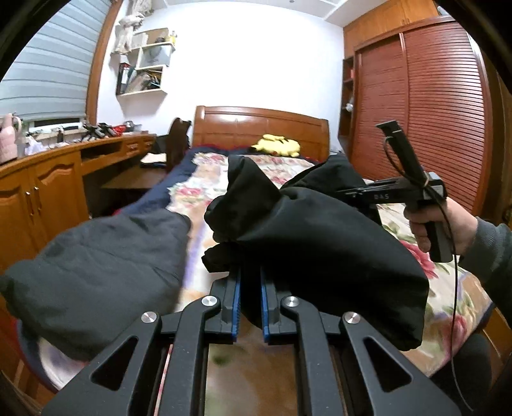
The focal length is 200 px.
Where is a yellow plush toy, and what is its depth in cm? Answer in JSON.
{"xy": [277, 146], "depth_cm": 173.9}
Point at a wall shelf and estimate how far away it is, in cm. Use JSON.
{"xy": [141, 70], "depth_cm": 132.9}
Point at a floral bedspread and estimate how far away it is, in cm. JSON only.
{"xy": [205, 189], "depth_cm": 83.9}
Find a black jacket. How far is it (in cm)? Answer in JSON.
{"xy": [320, 243], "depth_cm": 9.0}
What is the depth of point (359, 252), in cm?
8.9
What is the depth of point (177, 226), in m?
0.365
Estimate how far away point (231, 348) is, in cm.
19.9
